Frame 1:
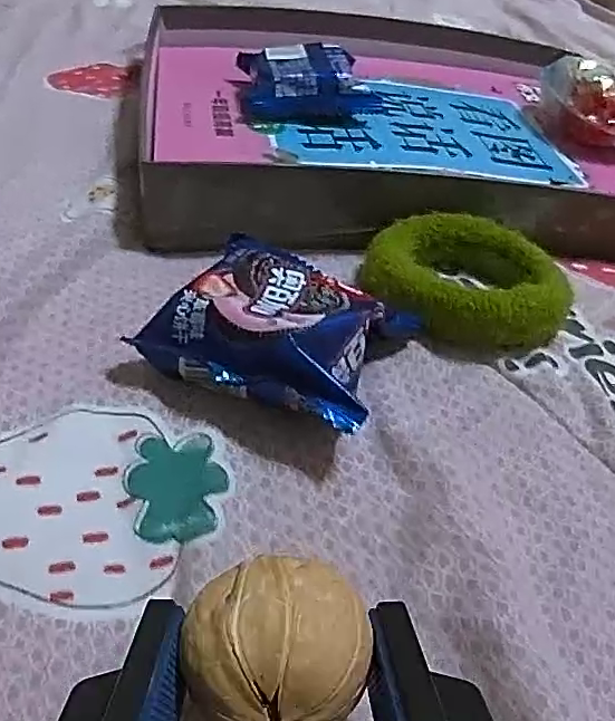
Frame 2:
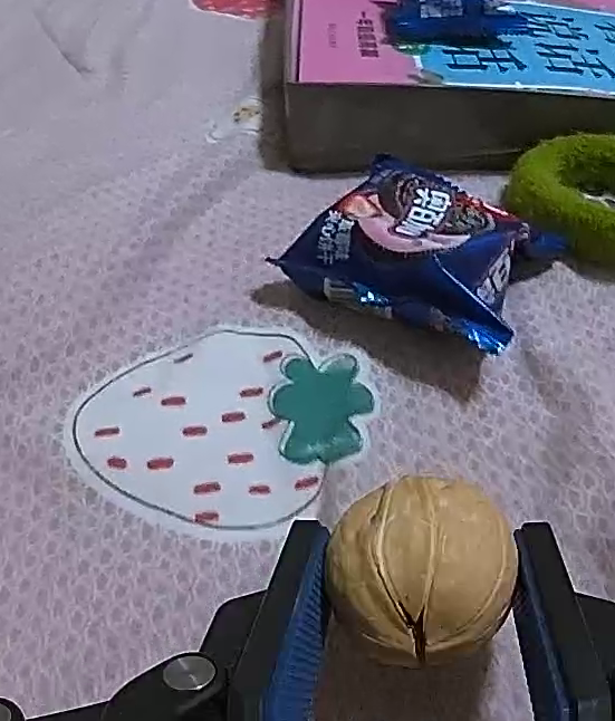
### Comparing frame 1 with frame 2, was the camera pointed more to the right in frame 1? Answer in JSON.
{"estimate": "yes"}

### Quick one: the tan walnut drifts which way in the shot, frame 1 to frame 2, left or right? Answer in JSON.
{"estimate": "right"}

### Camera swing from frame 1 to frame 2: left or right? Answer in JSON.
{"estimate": "left"}

